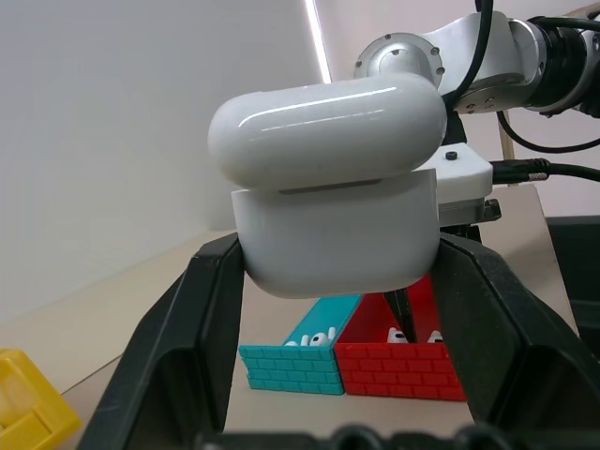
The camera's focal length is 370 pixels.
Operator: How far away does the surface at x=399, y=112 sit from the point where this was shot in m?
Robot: 0.071 meters.
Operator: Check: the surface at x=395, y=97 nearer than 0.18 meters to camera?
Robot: Yes.
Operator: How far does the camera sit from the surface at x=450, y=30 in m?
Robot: 0.245 meters.
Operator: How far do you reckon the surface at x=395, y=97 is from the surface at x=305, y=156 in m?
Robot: 0.021 meters.
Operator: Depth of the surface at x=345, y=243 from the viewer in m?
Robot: 0.088 meters.
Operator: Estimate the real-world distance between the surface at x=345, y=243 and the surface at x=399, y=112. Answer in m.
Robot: 0.032 meters.
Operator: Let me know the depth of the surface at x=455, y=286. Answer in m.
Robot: 0.082 meters.
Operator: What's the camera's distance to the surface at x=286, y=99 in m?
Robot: 0.075 meters.
